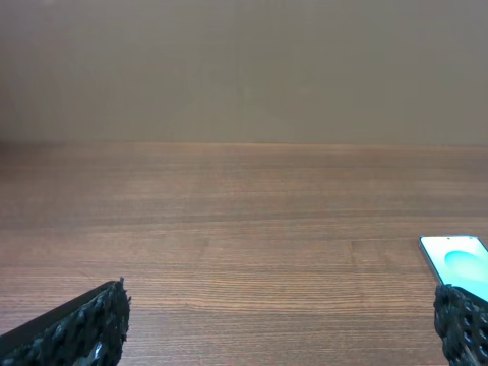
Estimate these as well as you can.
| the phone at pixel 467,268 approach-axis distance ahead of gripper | 19.4 cm |
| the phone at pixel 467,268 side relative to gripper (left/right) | right |
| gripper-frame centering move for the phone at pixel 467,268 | 18.5 cm right; 15.5 cm down |
